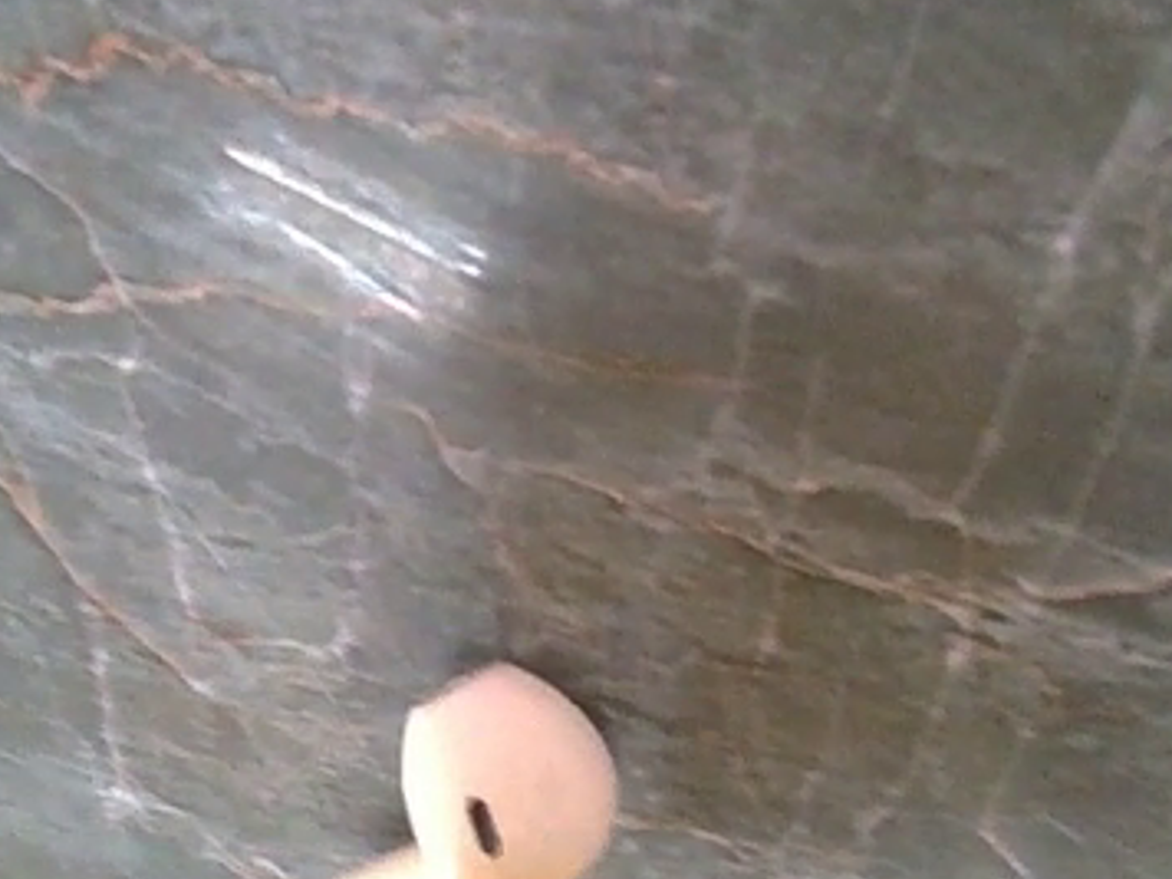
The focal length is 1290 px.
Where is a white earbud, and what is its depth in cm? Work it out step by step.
Position in the image: (511, 775)
Endpoints: (402, 789), (585, 870)
Apparent size = √((585 − 402)² + (870 − 789)²) = 200 px
Physical size ≈ 1.5 cm
Distance from the camera = focal length × physical size / apparent size = 1290 × 1.5 / 200 = 9.7 cm
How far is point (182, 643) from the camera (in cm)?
10.2
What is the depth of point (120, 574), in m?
0.10
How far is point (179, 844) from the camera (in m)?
0.12
